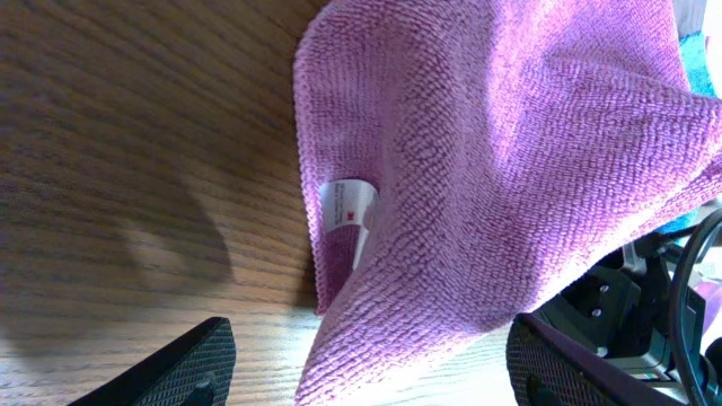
Which is at a greater distance from the camera, the point at column 666, row 24 or the point at column 176, row 284? -> point at column 666, row 24
In this picture, how far from the camera is the point at column 408, row 255? In m, please. Digits only. -> 0.092
How far apart, point to point, are the point at column 176, row 284 and the point at column 410, row 129? In m, please. Digits only. -> 0.076
